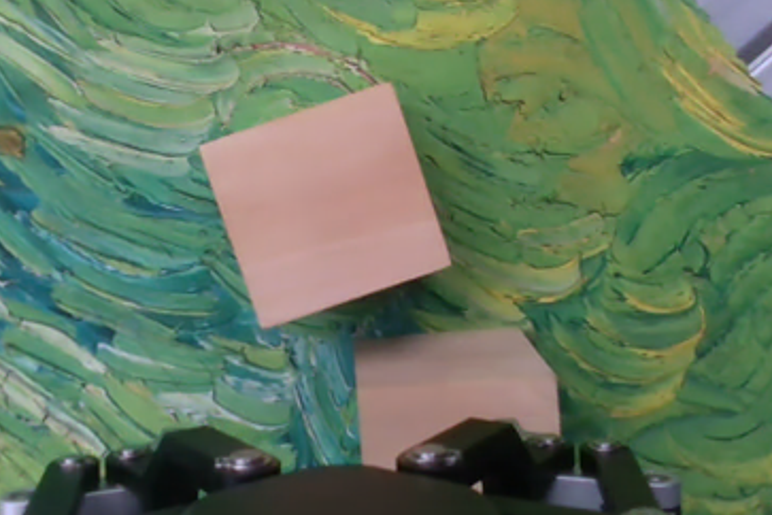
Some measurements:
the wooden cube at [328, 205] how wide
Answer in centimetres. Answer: 5.8
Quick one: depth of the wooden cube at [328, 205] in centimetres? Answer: 28.2
